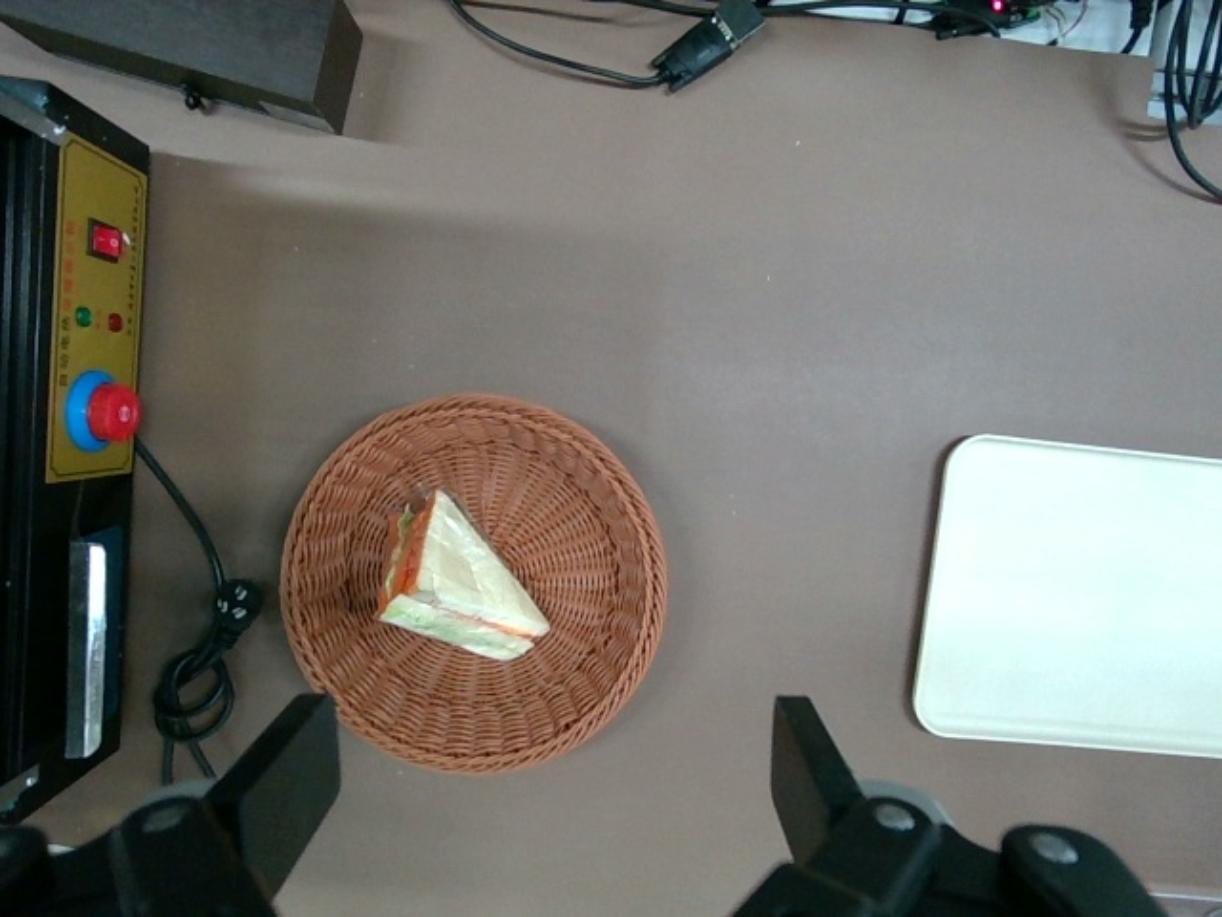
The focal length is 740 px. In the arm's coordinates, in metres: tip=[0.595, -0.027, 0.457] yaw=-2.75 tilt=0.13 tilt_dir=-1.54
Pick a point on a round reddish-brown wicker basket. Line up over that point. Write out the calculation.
Round reddish-brown wicker basket: at (562, 511)
Spot straight below the gripper: (573, 510)
Gap right in the picture ≈ -0.009 m
Gap up in the picture ≈ 0.001 m
Picture right, in the arm's axes = (cos(yaw), sin(yaw)) = (cos(-2.75), sin(-2.75)) = (-0.924, -0.382)
Picture up, in the arm's axes = (-sin(yaw), cos(yaw)) = (0.382, -0.924)
Move = gap right × picture right + gap up × picture up = -0.009 × (-0.924, -0.382) + 0.001 × (0.382, -0.924) = (0.009, 0.003) m
Target = tip + move = (0.595, -0.027) + (0.009, 0.003) = (0.604, -0.024) m
Distance to move = √(0.009² + 0.003²) = 0.009 m
Lined up already (within 0.02 m)? 0.009 < 0.02, so yes
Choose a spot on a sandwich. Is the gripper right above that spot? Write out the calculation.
Sandwich: at (447, 591)
Spot straight below the gripper: (573, 510)
Gap right in the picture ≈ -0.085 m
Gap up in the picture ≈ -0.044 m
Picture right, in the arm's axes = (cos(yaw), sin(yaw)) = (cos(-2.75), sin(-2.75)) = (-0.924, -0.382)
Picture up, in the arm's axes = (-sin(yaw), cos(yaw)) = (0.382, -0.924)
Move = gap right × picture right + gap up × picture up = -0.085 × (-0.924, -0.382) + (-0.044) × (0.382, -0.924) = (0.062, 0.073) m
Target = tip + move = (0.595, -0.027) + (0.062, 0.073) = (0.657, 0.046) m
Distance to move = √(0.062² + 0.073²) = 0.096 m
Lined up (within 0.02 m)? 0.096 ≥ 0.02, so no
